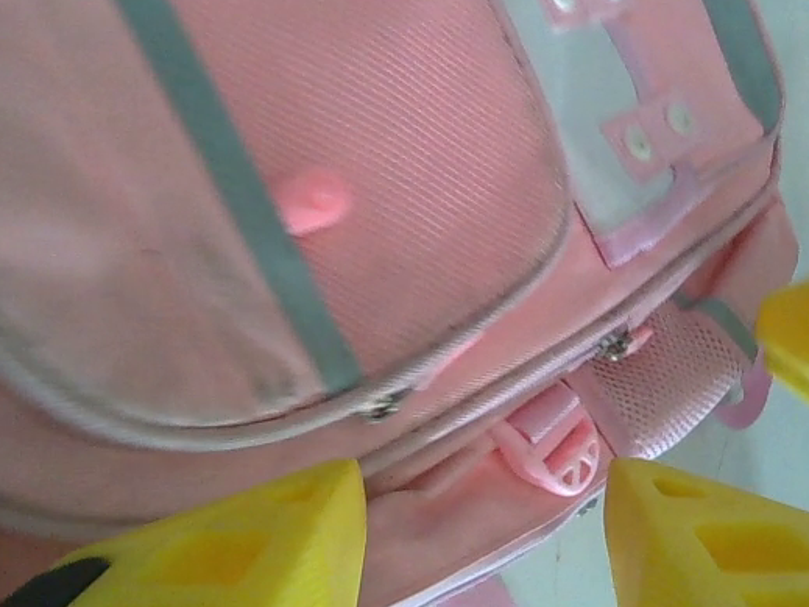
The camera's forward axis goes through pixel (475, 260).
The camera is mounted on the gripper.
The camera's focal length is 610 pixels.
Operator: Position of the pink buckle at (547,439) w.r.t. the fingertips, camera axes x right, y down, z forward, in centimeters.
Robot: (2.1, 2.1, 9.9)
